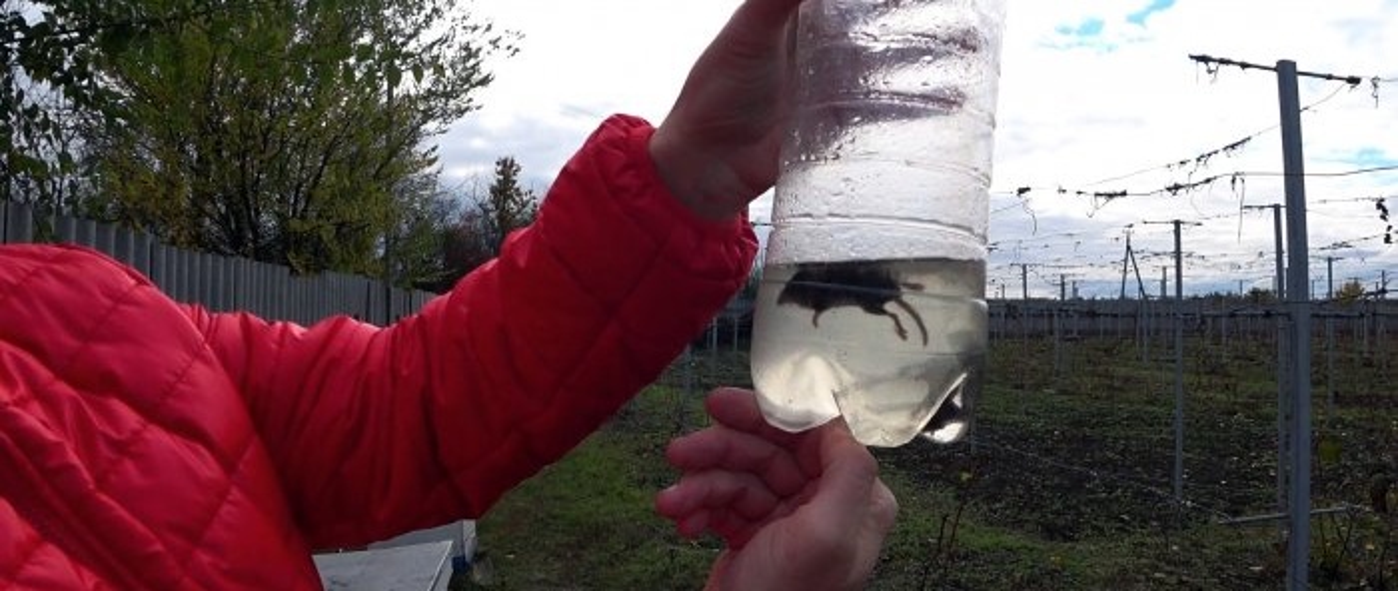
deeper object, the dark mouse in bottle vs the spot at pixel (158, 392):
the spot at pixel (158, 392)
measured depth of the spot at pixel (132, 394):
96.3 centimeters
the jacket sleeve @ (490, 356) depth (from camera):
100.2 centimeters
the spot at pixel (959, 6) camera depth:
87.8 centimeters
